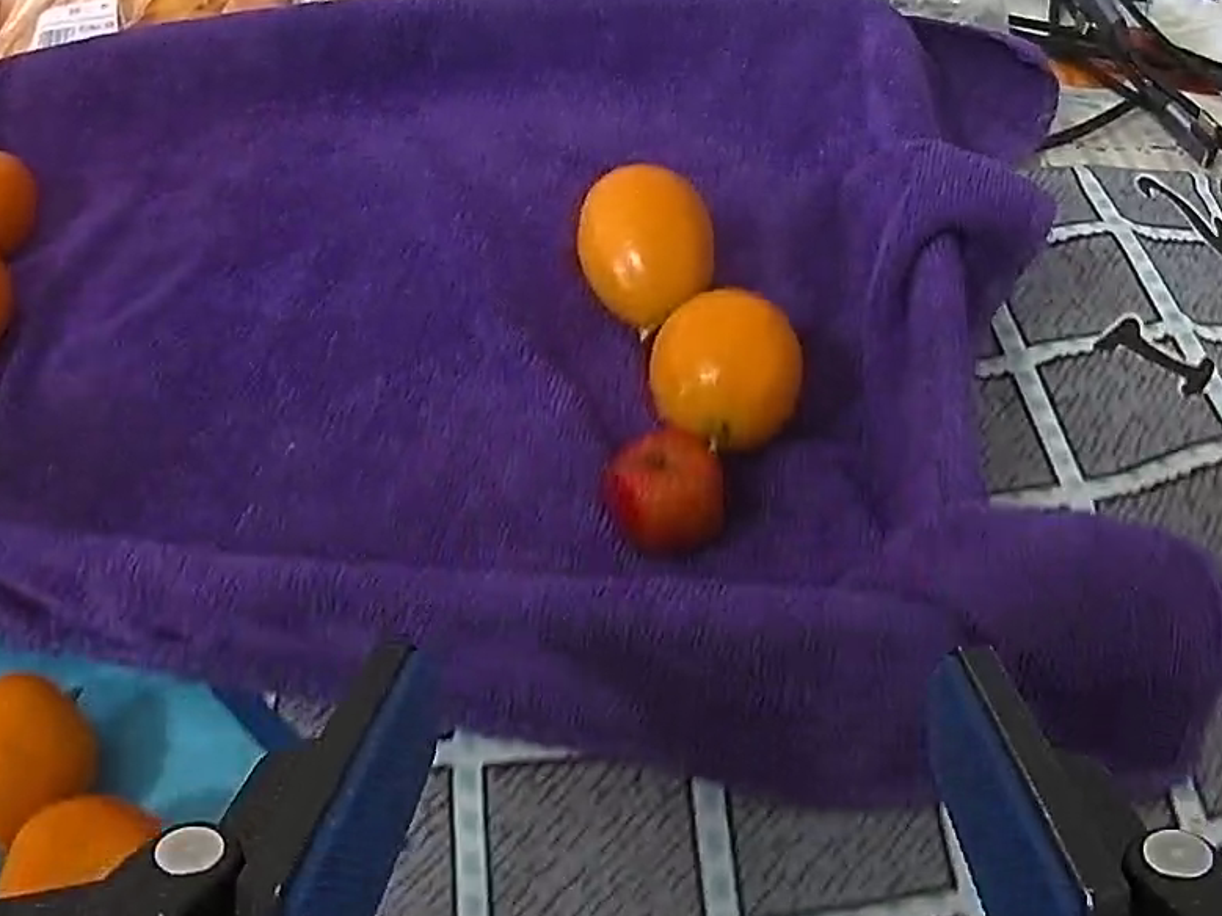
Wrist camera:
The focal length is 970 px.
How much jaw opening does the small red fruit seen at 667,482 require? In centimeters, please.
About 2.2 centimeters across.
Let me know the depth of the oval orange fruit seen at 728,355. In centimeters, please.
It's roughly 18.6 centimeters from the lens.
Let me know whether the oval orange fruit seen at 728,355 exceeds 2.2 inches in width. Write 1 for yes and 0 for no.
0
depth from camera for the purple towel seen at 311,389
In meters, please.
Looks like 0.216 meters.
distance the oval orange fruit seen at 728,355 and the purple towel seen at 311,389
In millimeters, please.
About 101 millimeters apart.
